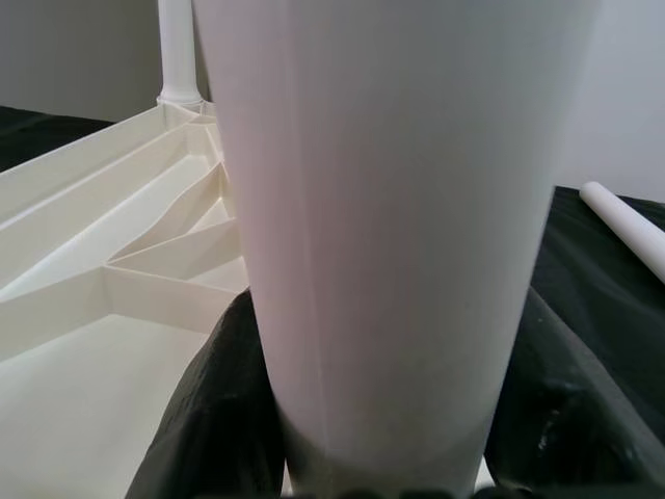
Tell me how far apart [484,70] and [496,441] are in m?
0.05

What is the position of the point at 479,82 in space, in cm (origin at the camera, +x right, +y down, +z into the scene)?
(1.6, -1.8, 4.6)

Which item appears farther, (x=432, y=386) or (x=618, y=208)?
(x=618, y=208)

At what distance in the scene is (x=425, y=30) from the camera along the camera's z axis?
1.70 inches

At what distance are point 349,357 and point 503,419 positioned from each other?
0.03 metres

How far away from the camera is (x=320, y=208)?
54mm

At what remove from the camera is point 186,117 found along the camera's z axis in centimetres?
41.2

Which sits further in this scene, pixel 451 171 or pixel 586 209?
pixel 586 209

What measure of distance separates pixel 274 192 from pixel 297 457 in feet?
0.13

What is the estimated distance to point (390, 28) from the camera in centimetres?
4.3

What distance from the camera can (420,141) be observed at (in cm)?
4.9

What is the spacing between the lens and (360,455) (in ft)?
0.19

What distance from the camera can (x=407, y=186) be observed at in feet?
0.17

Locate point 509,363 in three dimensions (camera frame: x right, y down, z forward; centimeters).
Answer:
(2.5, 1.7, 5.9)

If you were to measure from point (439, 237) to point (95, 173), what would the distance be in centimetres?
33.1

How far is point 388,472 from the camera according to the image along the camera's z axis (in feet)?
0.19

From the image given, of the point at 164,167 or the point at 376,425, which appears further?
the point at 164,167

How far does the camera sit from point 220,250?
26.5cm

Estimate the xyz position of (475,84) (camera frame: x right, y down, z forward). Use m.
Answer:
(0.015, -0.018, 0.046)

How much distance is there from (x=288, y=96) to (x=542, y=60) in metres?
0.03
